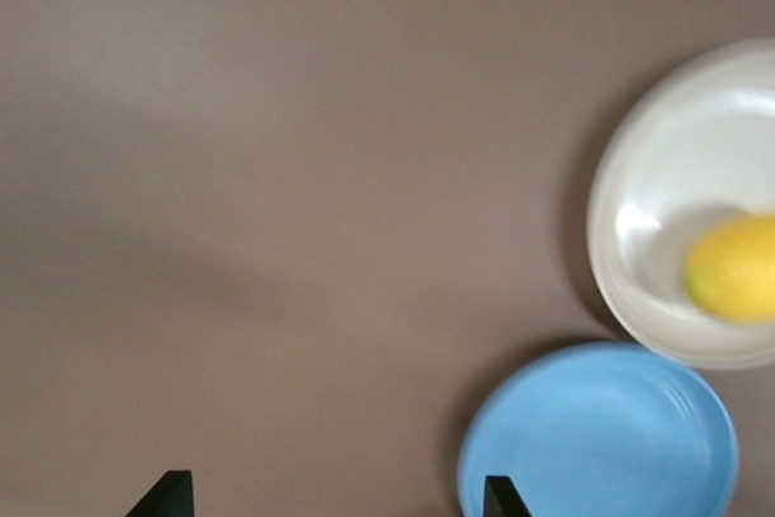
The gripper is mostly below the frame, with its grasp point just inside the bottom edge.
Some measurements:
left-right and up-down from the tool axis to the beige plate at (673,152): Right 199 mm / up 149 mm.
Euclidean distance to the lemon at (732,264) from fingertips: 270 mm.
fingertip approach distance the beige plate at (673,152): 155 mm.
